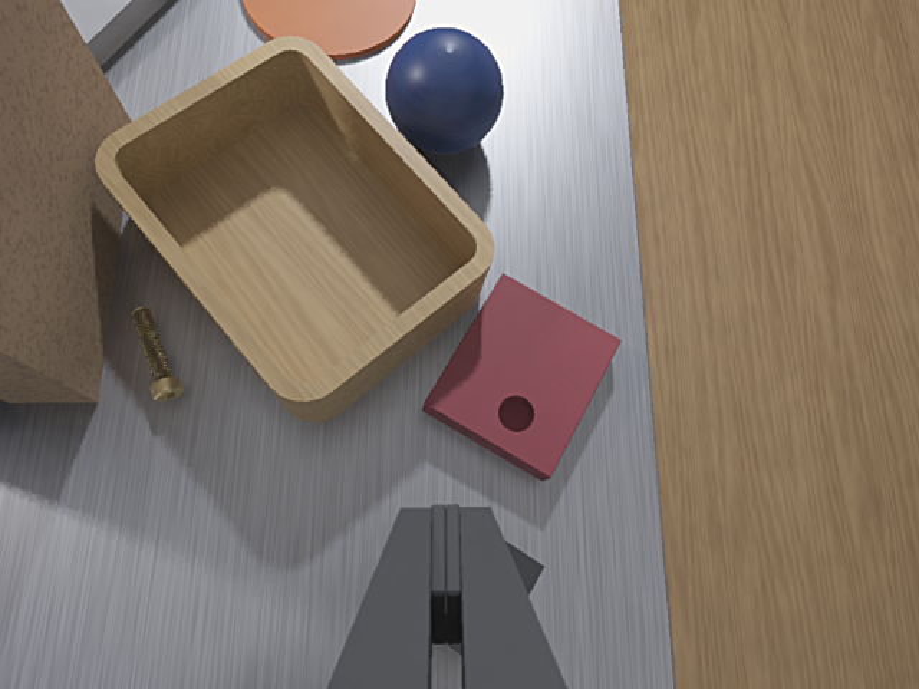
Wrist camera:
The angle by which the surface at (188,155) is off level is 90 degrees.
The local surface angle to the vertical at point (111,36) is 0 degrees.
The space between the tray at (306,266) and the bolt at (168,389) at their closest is 1.8 centimeters.
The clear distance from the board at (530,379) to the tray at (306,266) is 0.4 centimeters.
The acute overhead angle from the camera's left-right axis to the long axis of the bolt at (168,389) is 66 degrees.
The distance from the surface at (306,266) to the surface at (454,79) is 10.7 centimeters.
